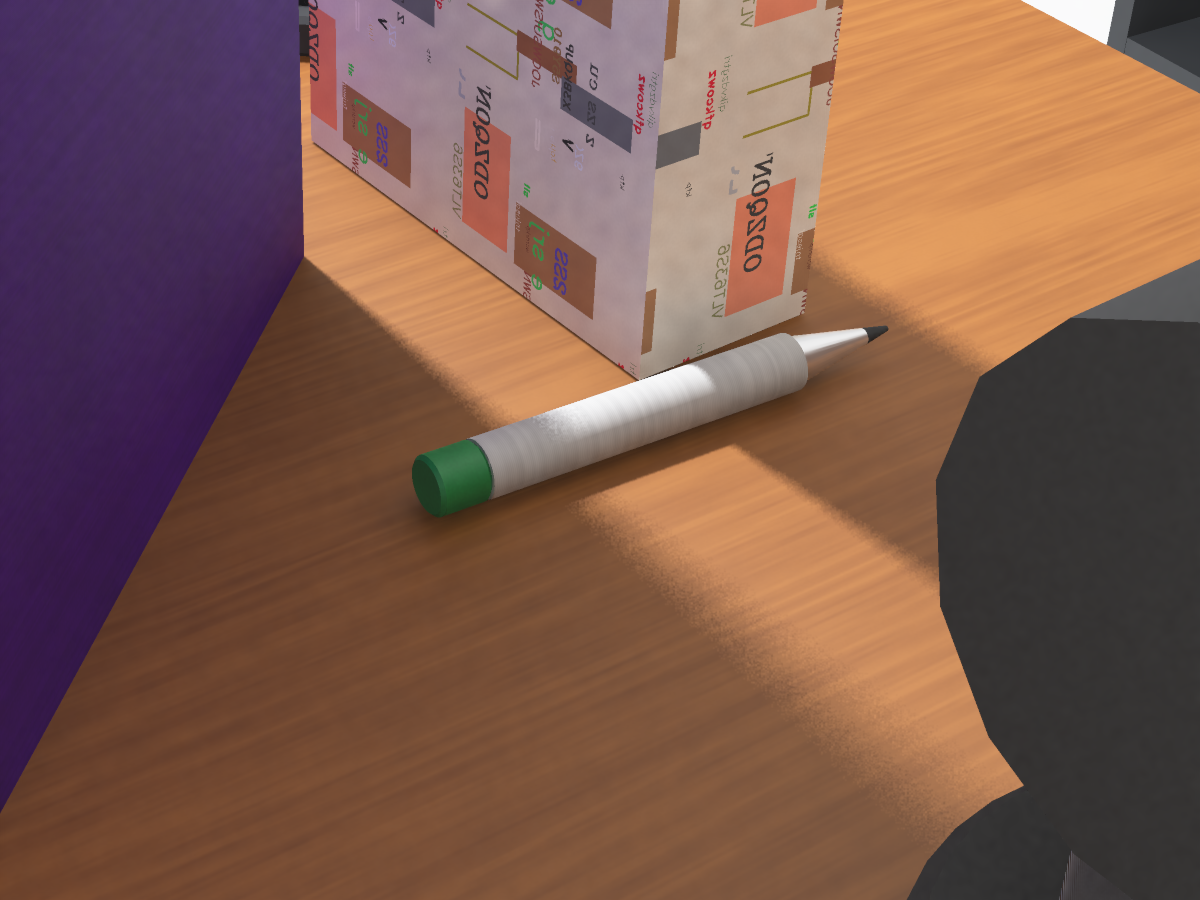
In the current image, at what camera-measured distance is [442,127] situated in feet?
2.096

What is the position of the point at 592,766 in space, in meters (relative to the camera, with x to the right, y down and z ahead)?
(-0.002, 0.066, 0.487)

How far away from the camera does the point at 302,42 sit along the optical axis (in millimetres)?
742

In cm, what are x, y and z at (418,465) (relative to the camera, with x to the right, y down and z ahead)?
(-4.3, 0.4, 55.0)

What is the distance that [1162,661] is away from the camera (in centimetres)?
31.7

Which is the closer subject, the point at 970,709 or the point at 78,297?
the point at 78,297

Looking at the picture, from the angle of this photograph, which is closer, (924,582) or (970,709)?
(970,709)

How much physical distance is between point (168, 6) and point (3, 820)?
6.87 inches

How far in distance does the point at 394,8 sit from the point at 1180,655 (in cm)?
38.1

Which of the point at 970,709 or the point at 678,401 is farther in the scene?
the point at 678,401

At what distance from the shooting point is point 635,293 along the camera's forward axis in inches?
23.32

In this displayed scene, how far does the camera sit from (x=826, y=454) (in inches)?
22.96

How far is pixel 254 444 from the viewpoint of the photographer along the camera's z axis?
0.573 metres

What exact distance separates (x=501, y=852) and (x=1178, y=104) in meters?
0.403

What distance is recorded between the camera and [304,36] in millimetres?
740

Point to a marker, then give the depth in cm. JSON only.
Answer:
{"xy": [625, 418], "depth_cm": 56.8}

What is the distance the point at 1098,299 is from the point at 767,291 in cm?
10.0

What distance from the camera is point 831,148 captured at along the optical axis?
0.715 metres
